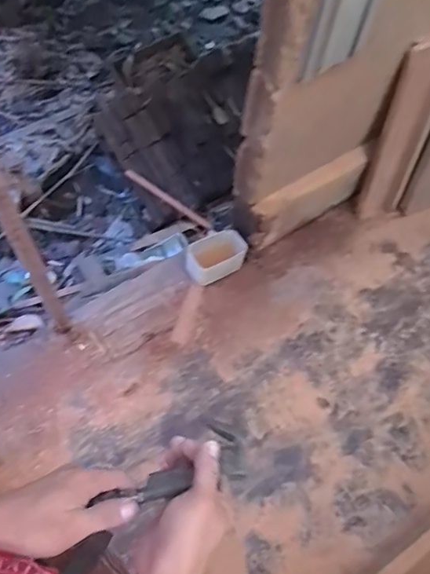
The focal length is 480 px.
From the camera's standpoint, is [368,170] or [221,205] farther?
[221,205]

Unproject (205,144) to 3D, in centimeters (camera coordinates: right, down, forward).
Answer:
(-4.0, -54.9, 188.7)

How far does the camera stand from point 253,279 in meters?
1.59

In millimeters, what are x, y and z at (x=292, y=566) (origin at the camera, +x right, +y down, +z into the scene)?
(200, 723, 1211)

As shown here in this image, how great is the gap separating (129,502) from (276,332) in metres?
1.13

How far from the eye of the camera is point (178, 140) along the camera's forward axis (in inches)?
74.13

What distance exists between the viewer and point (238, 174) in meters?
1.42

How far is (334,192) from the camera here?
5.471 feet

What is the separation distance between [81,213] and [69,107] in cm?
50.1

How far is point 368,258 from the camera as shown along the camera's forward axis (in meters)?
1.68

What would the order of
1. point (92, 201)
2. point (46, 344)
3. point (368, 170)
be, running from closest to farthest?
point (46, 344) → point (368, 170) → point (92, 201)

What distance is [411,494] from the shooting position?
4.221 ft

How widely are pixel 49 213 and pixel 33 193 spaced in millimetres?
126

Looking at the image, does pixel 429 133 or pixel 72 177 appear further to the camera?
pixel 72 177

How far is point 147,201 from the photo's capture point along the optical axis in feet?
6.17

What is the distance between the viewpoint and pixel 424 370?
149.5cm

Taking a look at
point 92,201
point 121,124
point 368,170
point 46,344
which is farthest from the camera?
point 92,201

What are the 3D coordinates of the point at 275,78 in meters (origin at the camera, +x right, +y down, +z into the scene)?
(0.135, -0.466, 1.111)

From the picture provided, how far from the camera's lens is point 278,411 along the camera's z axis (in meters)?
1.41

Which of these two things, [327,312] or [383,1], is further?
[327,312]

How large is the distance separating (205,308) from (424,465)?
787 millimetres

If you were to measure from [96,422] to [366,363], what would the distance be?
83.5 cm

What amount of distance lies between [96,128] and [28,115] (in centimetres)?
29.8
